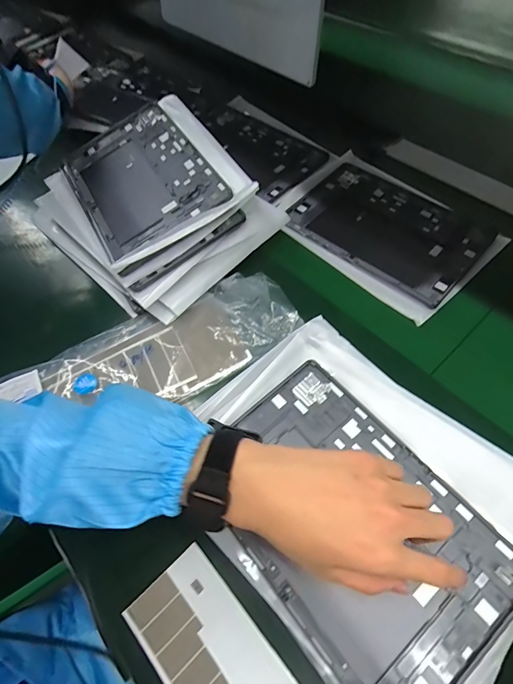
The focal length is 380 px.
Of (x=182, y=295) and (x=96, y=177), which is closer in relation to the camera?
(x=182, y=295)

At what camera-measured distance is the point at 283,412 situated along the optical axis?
378 mm

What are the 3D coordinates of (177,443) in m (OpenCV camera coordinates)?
(-0.052, 0.067, 0.248)

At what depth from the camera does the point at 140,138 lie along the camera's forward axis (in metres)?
0.546

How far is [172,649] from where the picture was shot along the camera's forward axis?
0.315 m

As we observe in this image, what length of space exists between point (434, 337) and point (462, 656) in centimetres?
29.2

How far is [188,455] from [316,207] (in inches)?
17.37

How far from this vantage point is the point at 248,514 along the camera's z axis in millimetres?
228

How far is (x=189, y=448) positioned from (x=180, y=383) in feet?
0.609

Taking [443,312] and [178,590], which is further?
[443,312]

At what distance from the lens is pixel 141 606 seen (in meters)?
0.329

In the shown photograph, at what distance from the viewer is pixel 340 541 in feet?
0.746

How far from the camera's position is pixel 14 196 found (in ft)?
1.907

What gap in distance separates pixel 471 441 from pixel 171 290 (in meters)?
0.354

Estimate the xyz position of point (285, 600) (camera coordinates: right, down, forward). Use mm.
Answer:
(23, 205, 298)

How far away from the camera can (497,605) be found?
28.7 cm

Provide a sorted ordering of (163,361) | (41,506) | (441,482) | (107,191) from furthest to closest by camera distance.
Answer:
(107,191) > (163,361) > (441,482) > (41,506)

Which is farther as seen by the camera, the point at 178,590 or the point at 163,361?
the point at 163,361

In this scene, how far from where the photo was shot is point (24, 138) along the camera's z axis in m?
0.450

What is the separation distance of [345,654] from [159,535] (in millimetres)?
177

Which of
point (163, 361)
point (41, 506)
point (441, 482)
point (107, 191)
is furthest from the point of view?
point (107, 191)

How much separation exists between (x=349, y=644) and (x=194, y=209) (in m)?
0.457

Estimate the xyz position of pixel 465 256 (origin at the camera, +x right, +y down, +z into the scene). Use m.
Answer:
(0.279, -0.114, 0.501)
